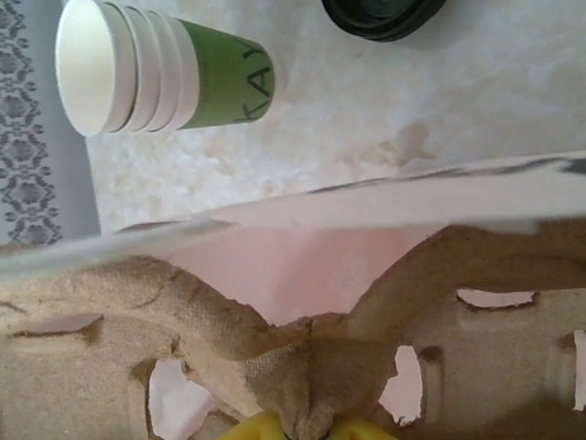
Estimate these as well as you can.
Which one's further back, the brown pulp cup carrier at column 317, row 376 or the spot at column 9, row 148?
the spot at column 9, row 148
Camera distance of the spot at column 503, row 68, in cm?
29.7 centimeters
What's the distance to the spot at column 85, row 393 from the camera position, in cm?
10.6 centimeters
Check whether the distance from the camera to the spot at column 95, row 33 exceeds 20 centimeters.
yes
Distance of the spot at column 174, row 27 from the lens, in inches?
13.7 inches
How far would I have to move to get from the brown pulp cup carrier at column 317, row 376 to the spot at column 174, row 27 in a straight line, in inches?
12.4 inches
